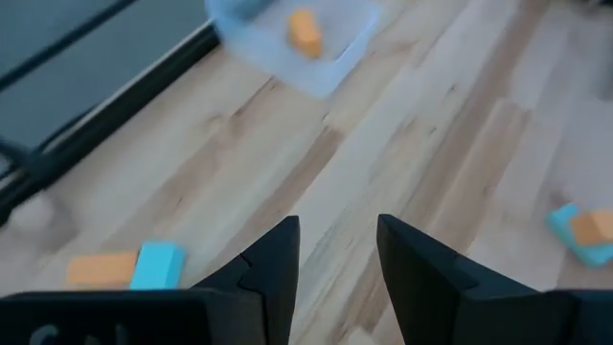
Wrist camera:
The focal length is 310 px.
Would nudging the orange-tan block at [303, 28] rightward in the camera's view give it more room from the light blue block at [160, 262]?
[1] yes [2] no
[1]
If this shot were displayed mirrored, like a selfie preview, is the light blue block at [160, 262] on the right or left of the orange-tan block at [303, 28]?
[1] right [2] left
[1]
A robot must reject the incorrect claim about distance to the camera. Which does it reject: the light blue block at [160, 262] is nearer or the orange-tan block at [303, 28] is nearer?
[1] the orange-tan block is nearer [2] the light blue block is nearer
[1]
